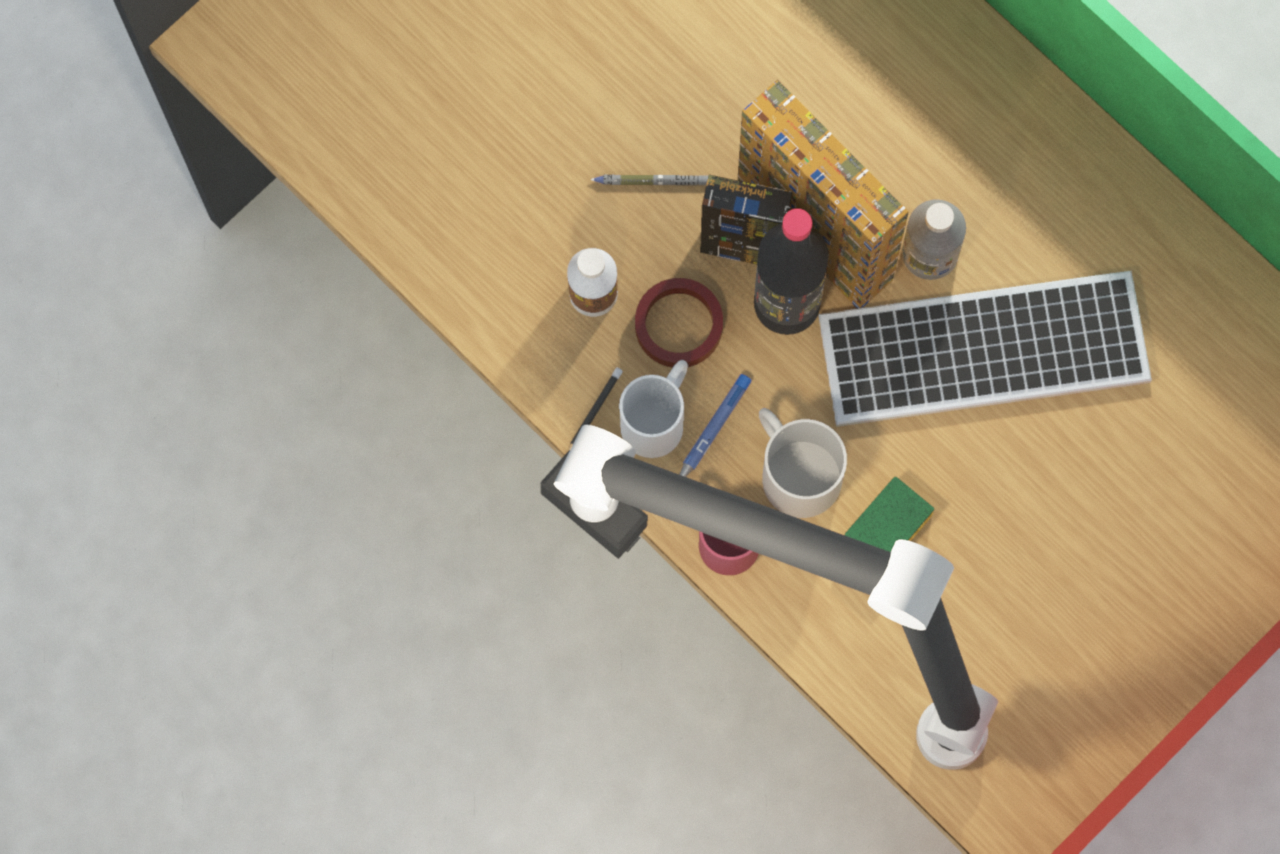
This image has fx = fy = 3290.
Which one is more distant from the lens: the bottle at <592, 282> or the point at <262, 662>? point at <262, 662>
Could you work out the distance between the mug at <802, 465> and the keyboard at <984, 348>? Report lengths in metres. 0.25
quick q: the mug at <802, 465> under 9 m from the cam? (yes/no) yes
Now find how far the bottle at <592, 282> is from the point at <200, 481>. Report lengths in metres. 0.96
Distance of the point at <262, 662> relative to the point at <449, 29>? Report lengths in metres. 0.97
